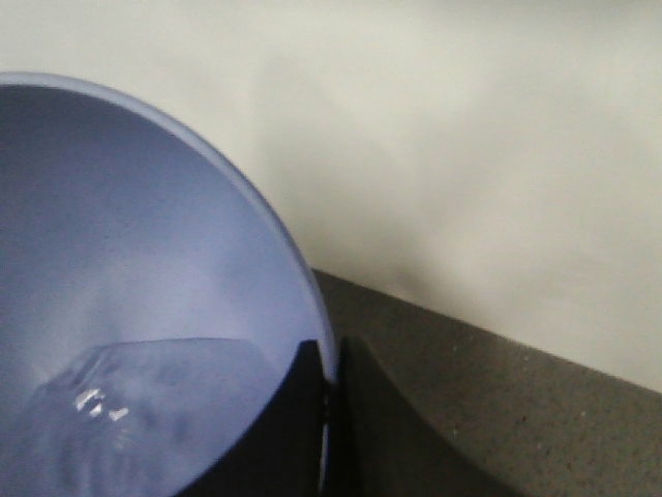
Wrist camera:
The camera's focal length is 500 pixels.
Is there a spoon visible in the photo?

No, there is no spoon.

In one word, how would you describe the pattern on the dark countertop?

Speckled

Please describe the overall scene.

A smooth, bluish-purple bowl occupies the left side of the view, with bright reflections visible in its lower interior. It is on a dark, speckled surface in front of a pale wall with soft shadows. The dark tips of a gripper are visible at the bottom, by the rim of the bowl.

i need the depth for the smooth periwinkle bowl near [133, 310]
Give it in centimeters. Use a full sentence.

From the viewpoint of this photo, the smooth periwinkle bowl near [133, 310] is 15 centimeters away.

